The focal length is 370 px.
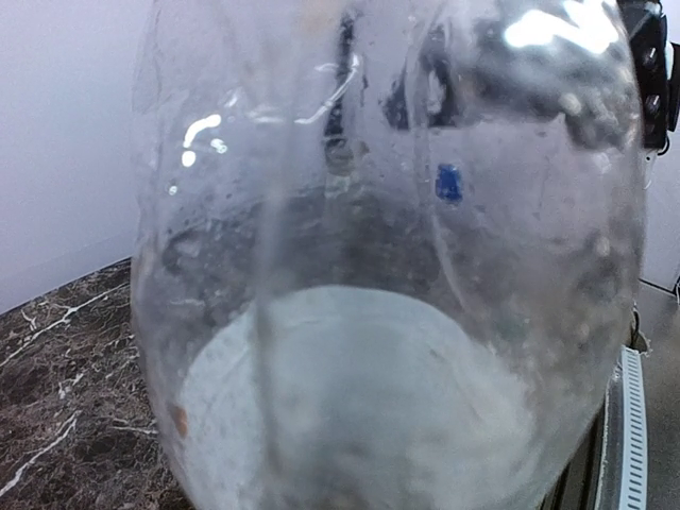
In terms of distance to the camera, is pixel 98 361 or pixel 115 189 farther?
pixel 115 189

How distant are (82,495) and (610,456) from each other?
529 mm

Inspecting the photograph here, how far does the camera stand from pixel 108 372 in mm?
356

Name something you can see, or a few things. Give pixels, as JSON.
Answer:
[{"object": "bottle", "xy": [393, 267]}]

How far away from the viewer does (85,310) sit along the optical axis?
0.447m

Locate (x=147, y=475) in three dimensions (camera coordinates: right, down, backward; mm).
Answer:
(-164, 196, -257)

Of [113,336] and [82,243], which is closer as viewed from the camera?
[113,336]

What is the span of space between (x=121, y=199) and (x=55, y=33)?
317mm

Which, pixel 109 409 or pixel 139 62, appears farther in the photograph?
pixel 139 62

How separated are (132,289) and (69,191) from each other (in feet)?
0.667

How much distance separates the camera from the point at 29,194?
42.9 cm

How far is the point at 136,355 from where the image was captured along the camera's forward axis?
38.8 centimetres

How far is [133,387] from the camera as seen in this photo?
0.345m

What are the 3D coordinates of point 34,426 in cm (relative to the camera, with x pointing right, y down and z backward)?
(-31.3, 18.0, -26.6)

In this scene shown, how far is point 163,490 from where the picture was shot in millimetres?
247

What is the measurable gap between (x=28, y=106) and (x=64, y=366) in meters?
0.380

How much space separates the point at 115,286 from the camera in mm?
511

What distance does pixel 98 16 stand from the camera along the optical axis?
1.345ft
